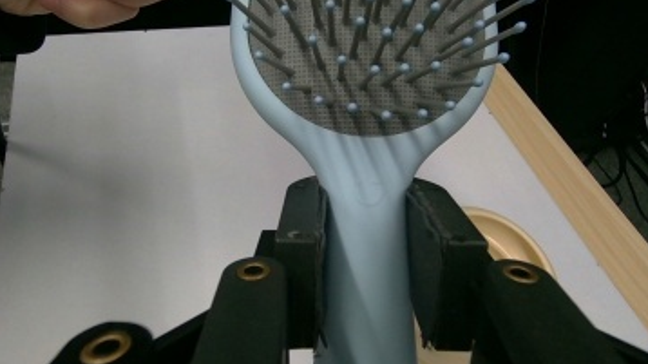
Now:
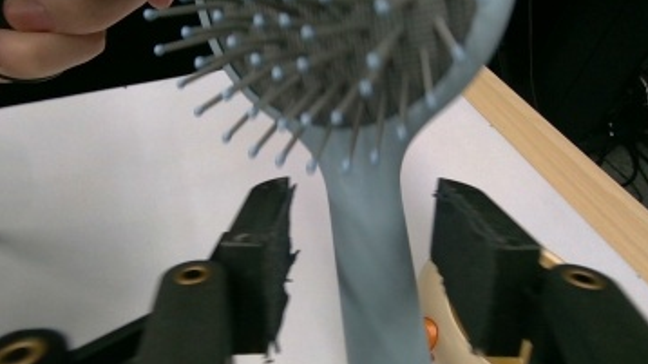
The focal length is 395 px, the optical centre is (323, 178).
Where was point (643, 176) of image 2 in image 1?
[627, 179]
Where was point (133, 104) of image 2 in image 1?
[152, 49]
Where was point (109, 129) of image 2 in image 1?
[128, 71]
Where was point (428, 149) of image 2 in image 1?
hidden
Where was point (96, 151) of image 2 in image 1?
[115, 91]
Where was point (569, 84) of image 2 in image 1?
[572, 80]
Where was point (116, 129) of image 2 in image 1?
[135, 72]
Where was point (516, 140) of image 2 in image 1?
[511, 129]
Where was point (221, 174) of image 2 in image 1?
[233, 128]
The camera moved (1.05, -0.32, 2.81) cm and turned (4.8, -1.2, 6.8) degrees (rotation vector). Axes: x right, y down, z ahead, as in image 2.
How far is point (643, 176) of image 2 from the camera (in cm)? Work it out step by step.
In image 1: (627, 179)
Lens distortion: small
Corrected for the turn = (627, 179) rotated by (-4.8, 1.2, -6.8) degrees = (640, 175)
Parallax in x = 640 − 643 = -3 px, too small to triangulate
Depth ≈ 135.3 cm
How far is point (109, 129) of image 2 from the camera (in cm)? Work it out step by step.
In image 1: (128, 71)
Lens distortion: small
Corrected for the turn = (128, 71) rotated by (-4.8, 1.2, -6.8) degrees = (132, 129)
Parallax in x = 132 − 109 = 23 px
Pixels from centre = 132 − 323 = -191 px
Depth = (focal length × move right − pixels from centre × move ahead) / parallax = (395 × 1.05 − (-191) × 2.81) / 23 = (414.75 − (-536.71)) / 23 = 951.46 / 23 = 41.4 cm
